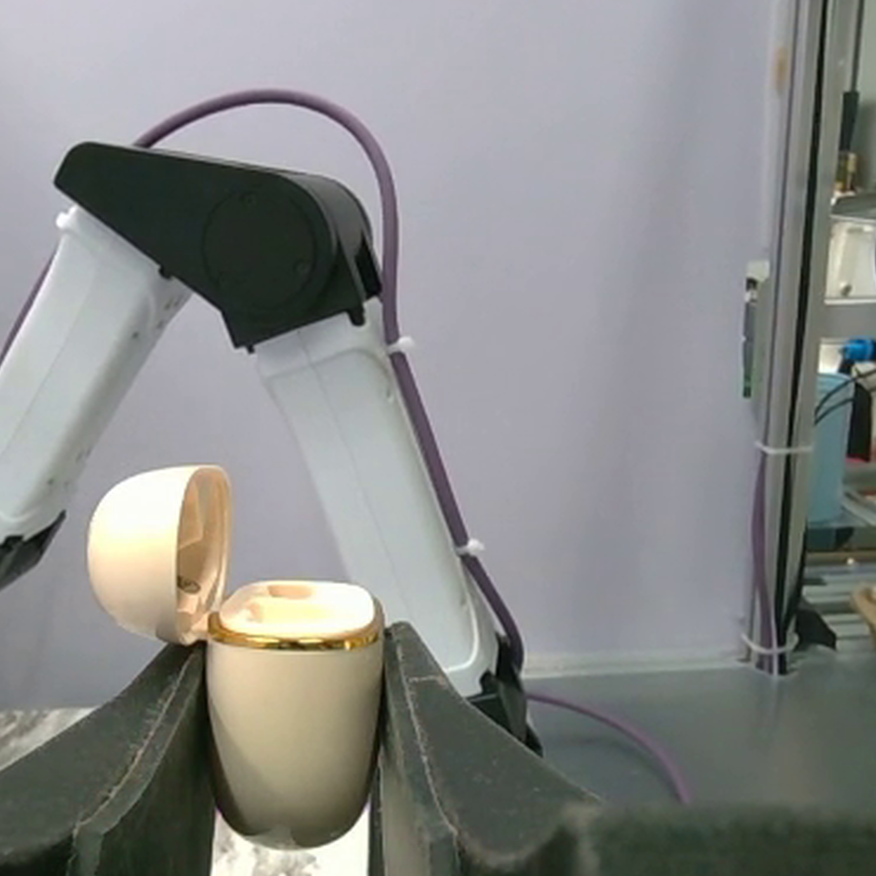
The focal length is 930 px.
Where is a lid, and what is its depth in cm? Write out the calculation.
Position in the image: (159, 530)
Edge pixels: (159, 471), (159, 638)
Apparent size = 638 - 471 = 167 px
Real size ≈ 2.4 cm
Depth = focal length · real size / apparent size = 930 · 2.4 / 167 = 13.4 cm
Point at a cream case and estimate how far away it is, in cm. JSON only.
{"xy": [296, 648], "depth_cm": 12.0}
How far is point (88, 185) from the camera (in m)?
0.397
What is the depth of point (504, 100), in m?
0.662
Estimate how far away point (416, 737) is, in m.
0.096
